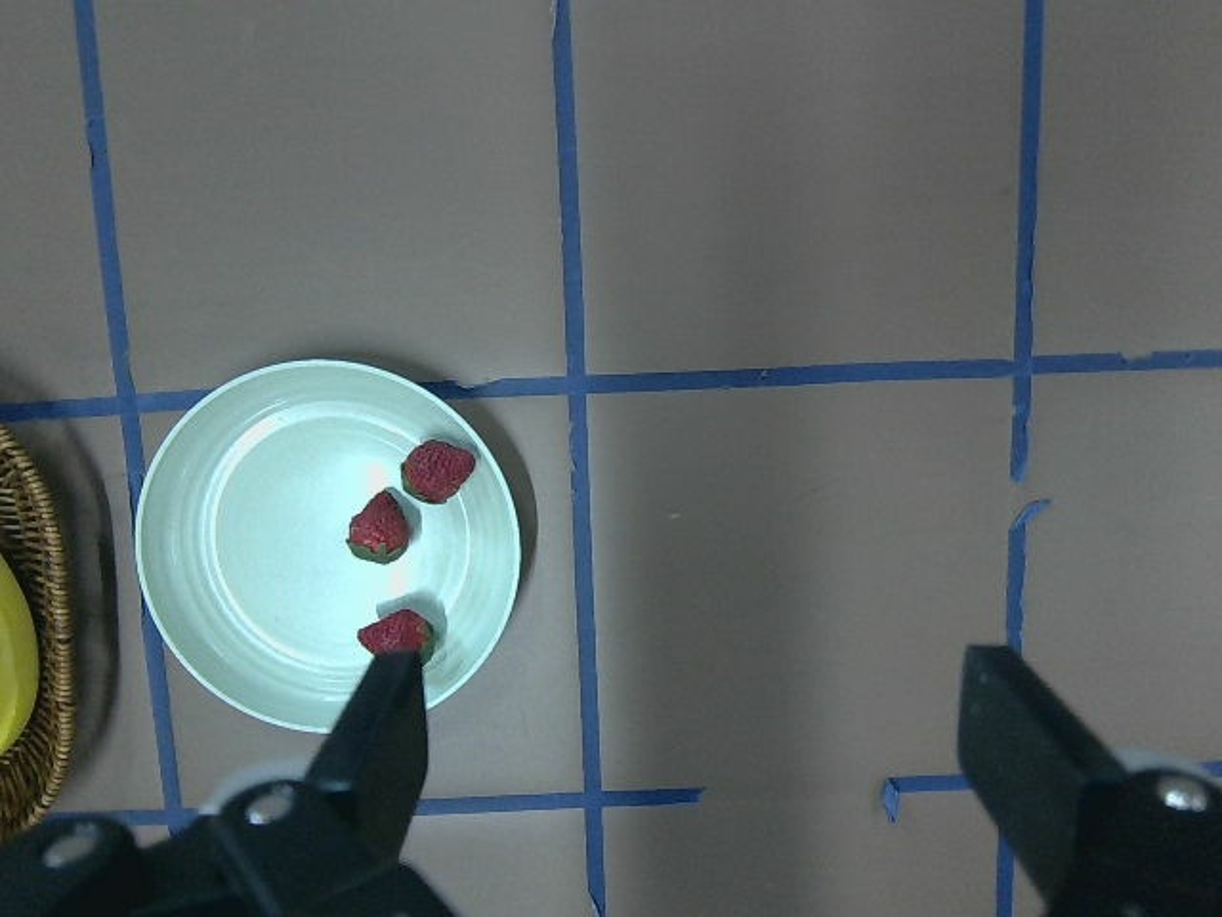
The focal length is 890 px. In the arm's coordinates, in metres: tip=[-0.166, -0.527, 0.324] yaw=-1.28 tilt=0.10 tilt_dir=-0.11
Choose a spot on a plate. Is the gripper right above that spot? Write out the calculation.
Plate: at (230, 575)
Where the gripper would land: (639, 458)
Offset right in the picture ≈ -0.220 m
Offset up in the picture ≈ -0.058 m
Picture right, in the arm's axes = (cos(yaw), sin(yaw)) = (cos(-1.28), sin(-1.28)) = (0.287, -0.958)
Picture up, in the arm's axes = (-sin(yaw), cos(yaw)) = (0.958, 0.287)
Move = offset right · picture right + offset up · picture up = -0.220 · (0.287, -0.958) + (-0.058) · (0.958, 0.287) = (-0.119, 0.194) m
New position = tip + move = (-0.166, -0.527) + (-0.119, 0.194) = (-0.285, -0.333) m
Distance to move = √((-0.119)² + 0.194²) = 0.228 m
Lined up (within 0.02 m)? 0.228 ≥ 0.02, so no
